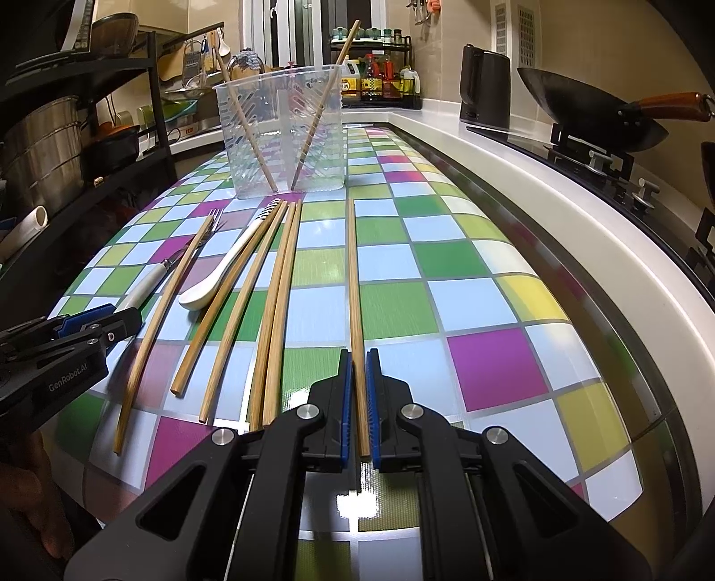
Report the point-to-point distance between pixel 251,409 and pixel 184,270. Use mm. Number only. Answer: 148
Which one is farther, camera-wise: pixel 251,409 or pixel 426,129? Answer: pixel 426,129
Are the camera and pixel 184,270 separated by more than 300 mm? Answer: No
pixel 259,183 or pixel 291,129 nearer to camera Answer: pixel 291,129
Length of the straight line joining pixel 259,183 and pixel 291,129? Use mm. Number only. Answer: 79
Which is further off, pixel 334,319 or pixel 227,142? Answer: pixel 227,142
